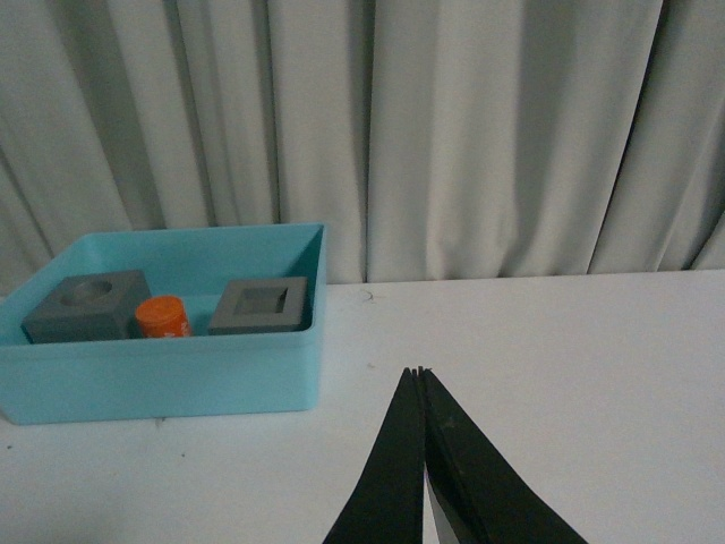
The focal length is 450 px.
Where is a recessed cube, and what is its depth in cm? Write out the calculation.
Location: (253, 305)
Endpoints: (216, 307), (304, 303)
Apparent span = sqrt((304 - 216)^2 + (307 - 303)^2) = 88 px
True span: about 8.9 cm
Distance from the camera = focal length * true span / apparent span = 450 * 8.9 / 88 = 45.5 cm
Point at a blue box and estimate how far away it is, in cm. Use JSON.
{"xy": [275, 384], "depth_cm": 42.0}
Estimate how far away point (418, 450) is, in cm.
7.3
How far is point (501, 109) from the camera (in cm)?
52.4
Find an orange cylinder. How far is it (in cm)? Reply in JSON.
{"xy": [162, 317], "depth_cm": 44.7}
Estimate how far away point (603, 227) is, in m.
0.62
